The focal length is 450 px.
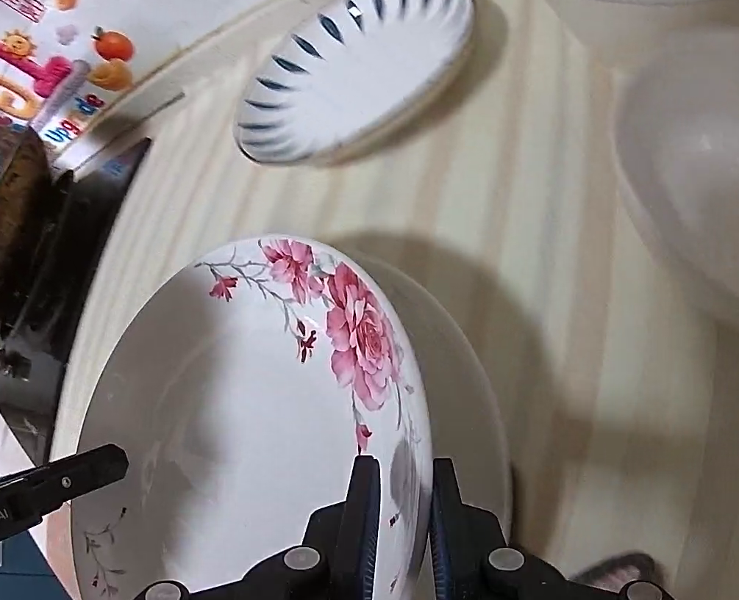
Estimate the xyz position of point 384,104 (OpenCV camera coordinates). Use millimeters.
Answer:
(8, -123, 266)

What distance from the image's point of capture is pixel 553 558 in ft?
0.43

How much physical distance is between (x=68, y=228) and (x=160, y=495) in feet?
1.28

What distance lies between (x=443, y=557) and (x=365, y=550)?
0.052 ft

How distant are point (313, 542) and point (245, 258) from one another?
0.13 m

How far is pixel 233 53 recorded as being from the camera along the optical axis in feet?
1.34

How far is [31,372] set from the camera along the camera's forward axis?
47.7 cm

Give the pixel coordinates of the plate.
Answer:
(255, 429)

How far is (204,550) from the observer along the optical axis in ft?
0.59

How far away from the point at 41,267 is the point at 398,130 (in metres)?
0.42

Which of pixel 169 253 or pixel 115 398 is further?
pixel 169 253

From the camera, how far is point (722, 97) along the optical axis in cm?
12.5

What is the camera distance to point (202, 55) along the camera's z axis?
415mm

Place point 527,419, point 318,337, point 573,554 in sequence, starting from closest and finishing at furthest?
point 573,554 → point 527,419 → point 318,337

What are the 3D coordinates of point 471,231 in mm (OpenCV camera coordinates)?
(45, -31, 200)

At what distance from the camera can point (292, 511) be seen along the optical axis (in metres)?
0.17

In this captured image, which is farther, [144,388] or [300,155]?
[300,155]

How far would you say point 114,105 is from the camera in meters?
0.53
